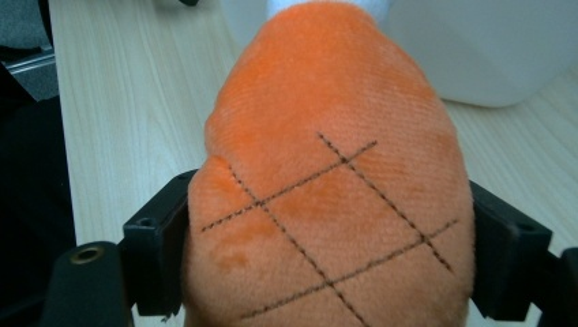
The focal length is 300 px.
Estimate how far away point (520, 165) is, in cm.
21.7
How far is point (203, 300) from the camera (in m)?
0.062
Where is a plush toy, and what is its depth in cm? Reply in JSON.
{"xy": [327, 184], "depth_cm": 5.6}
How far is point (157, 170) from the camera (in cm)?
22.3
